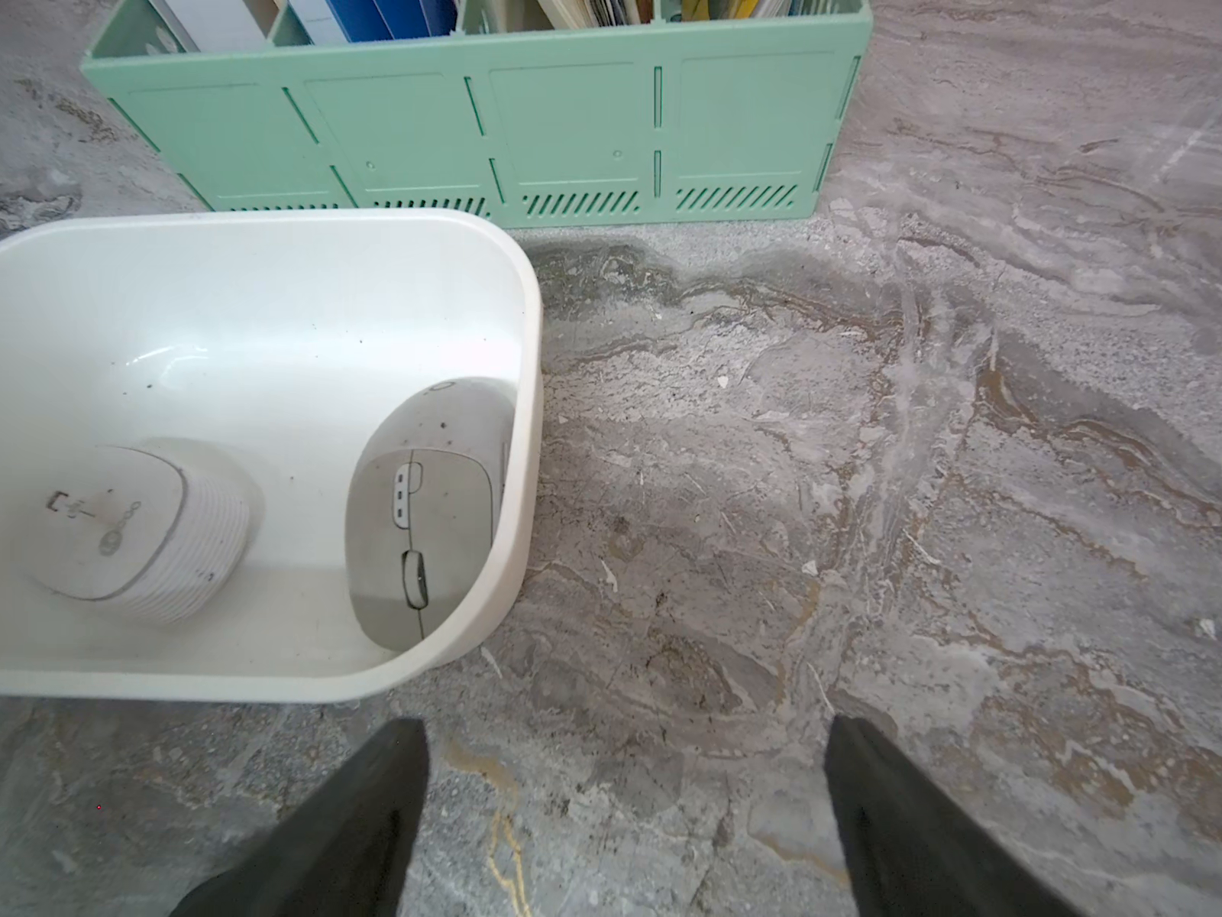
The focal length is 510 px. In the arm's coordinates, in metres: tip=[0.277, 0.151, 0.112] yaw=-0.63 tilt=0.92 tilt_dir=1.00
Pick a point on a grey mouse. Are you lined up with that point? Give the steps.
Grey mouse: at (428, 516)
Going straight down, the gripper lands at: (668, 736)
Error right in the picture ≈ -0.083 m
Error up in the picture ≈ 0.065 m
Picture right, in the arm's axes = (cos(yaw), sin(yaw)) = (cos(-0.63), sin(-0.63)) = (0.808, -0.589)
Picture up, in the arm's axes = (-sin(yaw), cos(yaw)) = (0.589, 0.808)
Move = error right × picture right + error up × picture up = -0.083 × (0.808, -0.589) + 0.065 × (0.589, 0.808) = (-0.029, 0.101) m
Goal = tip + move = (0.277, 0.151) + (-0.029, 0.101) = (0.248, 0.252) m
Distance to move = √((-0.029)² + 0.101²) = 0.105 m
Lined up (within 0.02 m)? 0.105 ≥ 0.02, so no
